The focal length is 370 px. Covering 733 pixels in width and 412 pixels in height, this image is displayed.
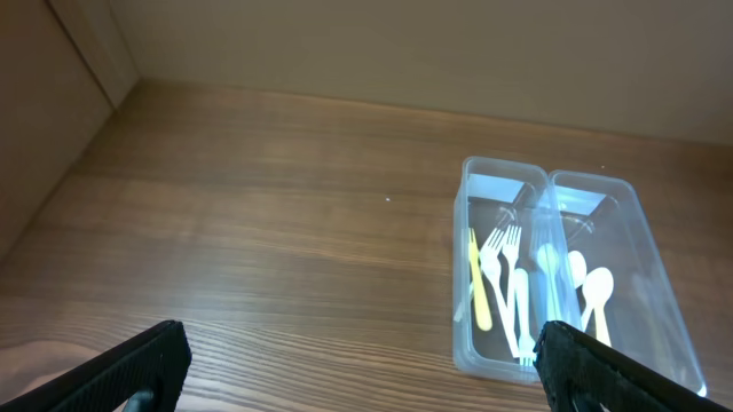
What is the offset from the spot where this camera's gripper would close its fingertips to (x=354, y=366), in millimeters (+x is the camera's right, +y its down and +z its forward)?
(-15, 177, 393)

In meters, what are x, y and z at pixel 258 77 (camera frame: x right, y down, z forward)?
(-0.224, -0.268, 0.764)

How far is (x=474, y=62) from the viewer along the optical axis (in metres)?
0.69

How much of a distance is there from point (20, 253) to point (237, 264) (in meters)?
0.34

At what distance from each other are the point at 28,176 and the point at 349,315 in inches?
21.80

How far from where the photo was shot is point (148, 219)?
61.2cm

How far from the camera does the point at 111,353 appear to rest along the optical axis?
0.07m

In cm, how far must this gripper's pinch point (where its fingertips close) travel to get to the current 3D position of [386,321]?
45.0

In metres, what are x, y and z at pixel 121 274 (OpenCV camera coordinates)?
(-0.368, 0.101, 0.554)

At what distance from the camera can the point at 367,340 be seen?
0.51 meters

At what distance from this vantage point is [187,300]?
1.750 ft

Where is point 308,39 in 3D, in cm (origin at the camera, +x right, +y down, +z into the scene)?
(-10.7, -31.0, 68.5)

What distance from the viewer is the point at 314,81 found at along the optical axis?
0.76 metres

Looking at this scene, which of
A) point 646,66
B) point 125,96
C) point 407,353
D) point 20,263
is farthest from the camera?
point 125,96

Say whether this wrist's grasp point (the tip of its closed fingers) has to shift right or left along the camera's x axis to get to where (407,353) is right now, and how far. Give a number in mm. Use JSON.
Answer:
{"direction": "right", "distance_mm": 55}

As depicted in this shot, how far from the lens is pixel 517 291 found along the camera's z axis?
1.825 feet

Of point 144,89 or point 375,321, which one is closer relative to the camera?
point 375,321

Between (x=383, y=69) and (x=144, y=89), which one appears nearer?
(x=383, y=69)

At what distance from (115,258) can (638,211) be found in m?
0.79

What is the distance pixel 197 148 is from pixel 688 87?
0.93 m

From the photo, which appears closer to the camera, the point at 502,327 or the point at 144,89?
the point at 502,327

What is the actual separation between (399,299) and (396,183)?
8.60 inches

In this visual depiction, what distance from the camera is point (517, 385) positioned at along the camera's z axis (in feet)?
1.58

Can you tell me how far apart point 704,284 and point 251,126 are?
830 millimetres

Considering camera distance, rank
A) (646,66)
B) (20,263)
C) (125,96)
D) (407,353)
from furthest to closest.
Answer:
(125,96), (646,66), (20,263), (407,353)

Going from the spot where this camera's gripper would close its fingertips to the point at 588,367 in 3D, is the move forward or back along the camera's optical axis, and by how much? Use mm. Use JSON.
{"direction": "back", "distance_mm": 20}

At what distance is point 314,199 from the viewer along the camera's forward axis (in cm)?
64.5
